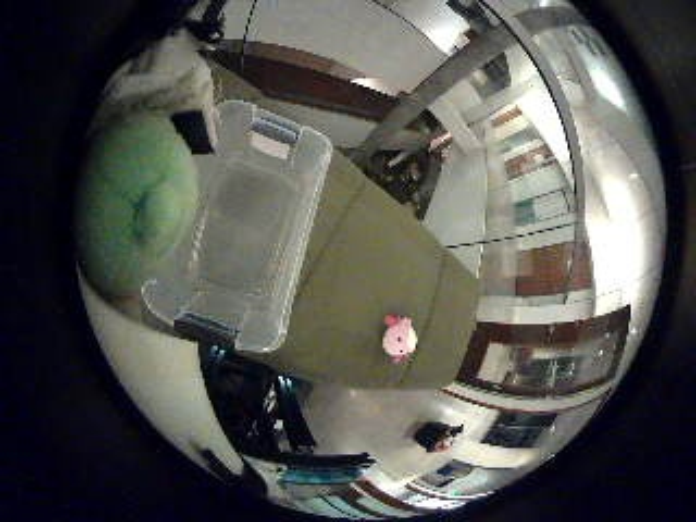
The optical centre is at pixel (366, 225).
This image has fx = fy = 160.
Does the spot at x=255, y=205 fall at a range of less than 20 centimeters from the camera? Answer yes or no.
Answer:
No.
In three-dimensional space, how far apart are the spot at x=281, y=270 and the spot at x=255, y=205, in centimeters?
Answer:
20.5 centimeters.
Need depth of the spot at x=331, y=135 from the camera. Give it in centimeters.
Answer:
477.2 centimeters.
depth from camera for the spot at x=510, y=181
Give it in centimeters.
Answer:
263.1 centimeters.
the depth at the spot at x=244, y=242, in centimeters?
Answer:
36.5 centimeters.
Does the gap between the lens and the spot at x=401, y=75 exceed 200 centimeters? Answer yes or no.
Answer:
Yes.
